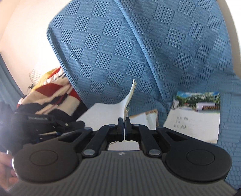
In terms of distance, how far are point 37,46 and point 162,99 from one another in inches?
84.33

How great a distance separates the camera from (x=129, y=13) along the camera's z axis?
0.266 meters

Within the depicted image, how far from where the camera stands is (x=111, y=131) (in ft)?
0.310

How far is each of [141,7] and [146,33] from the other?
0.292 ft

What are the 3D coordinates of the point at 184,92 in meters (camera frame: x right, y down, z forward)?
(0.239, -0.009, 0.382)

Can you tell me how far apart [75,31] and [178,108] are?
0.475 meters

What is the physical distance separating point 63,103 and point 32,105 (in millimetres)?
226

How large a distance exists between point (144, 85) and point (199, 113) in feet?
0.740

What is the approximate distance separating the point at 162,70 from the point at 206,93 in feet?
0.610

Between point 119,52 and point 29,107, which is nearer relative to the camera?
point 119,52

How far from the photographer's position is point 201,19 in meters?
0.234

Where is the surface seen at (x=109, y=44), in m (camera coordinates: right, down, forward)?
(-0.047, -0.179, 0.366)

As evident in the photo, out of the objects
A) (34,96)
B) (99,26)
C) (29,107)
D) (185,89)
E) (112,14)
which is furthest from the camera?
(34,96)

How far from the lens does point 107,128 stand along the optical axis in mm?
92

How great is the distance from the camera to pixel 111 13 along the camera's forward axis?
300 mm

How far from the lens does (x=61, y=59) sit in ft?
1.402

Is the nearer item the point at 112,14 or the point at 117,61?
the point at 112,14

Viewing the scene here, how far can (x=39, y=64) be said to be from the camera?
158.3 centimetres

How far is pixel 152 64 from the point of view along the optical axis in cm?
33.5

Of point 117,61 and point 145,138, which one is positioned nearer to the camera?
point 145,138

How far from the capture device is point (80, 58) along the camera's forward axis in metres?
0.417

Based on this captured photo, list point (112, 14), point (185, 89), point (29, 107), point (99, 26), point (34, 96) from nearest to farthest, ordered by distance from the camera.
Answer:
point (112, 14)
point (99, 26)
point (185, 89)
point (29, 107)
point (34, 96)

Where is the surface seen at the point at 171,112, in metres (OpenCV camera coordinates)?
(0.164, 0.061, 0.340)
